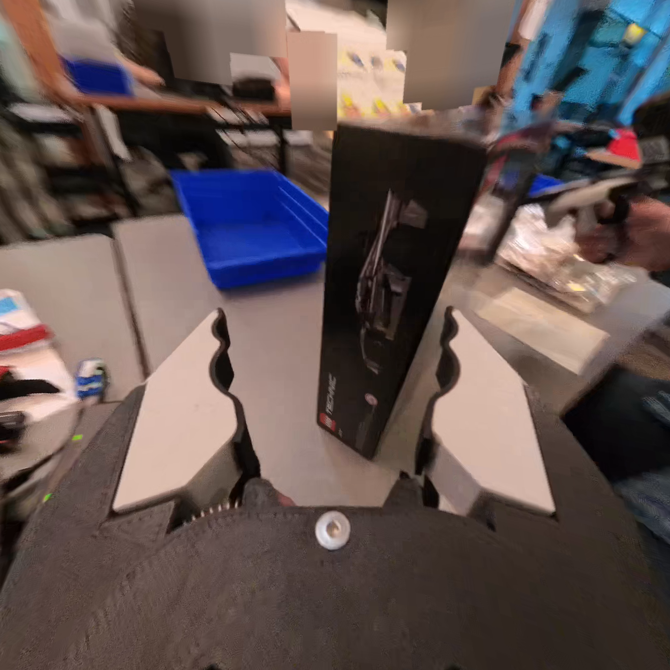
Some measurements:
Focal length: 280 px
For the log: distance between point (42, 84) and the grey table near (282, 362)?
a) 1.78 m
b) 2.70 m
b) 2.70 m
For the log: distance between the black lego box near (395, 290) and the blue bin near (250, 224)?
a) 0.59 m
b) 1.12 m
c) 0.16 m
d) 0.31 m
a) 0.59 m
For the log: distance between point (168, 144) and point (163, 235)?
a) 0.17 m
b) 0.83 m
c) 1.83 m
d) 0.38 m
c) 1.83 m
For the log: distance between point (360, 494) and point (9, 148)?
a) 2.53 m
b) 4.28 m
a) 2.53 m
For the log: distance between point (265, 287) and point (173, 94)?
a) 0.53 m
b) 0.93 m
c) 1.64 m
c) 1.64 m
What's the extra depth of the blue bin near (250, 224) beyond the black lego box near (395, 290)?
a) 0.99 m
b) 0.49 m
b) 0.49 m
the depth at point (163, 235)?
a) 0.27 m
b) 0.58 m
b) 0.58 m
